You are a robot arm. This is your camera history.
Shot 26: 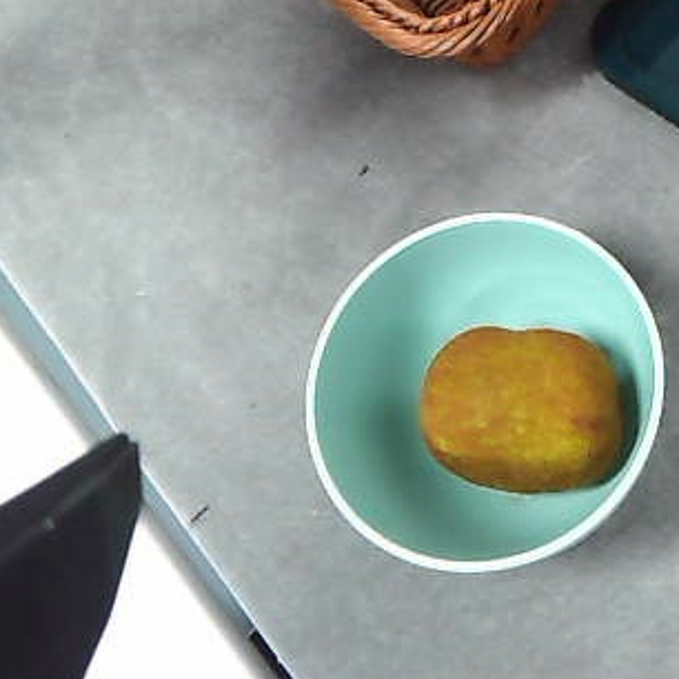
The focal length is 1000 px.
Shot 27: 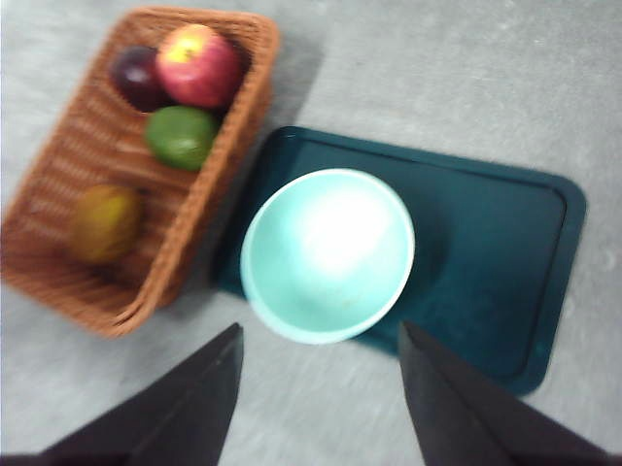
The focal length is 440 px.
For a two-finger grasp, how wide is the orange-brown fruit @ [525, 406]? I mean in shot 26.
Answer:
7.0 centimeters
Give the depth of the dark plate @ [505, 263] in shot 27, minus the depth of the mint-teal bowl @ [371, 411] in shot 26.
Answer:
-4.8 centimeters
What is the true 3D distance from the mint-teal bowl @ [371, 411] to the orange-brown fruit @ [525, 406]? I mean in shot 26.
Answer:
6.6 centimeters
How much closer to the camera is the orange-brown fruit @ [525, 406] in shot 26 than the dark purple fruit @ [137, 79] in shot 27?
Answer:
6.5 centimeters
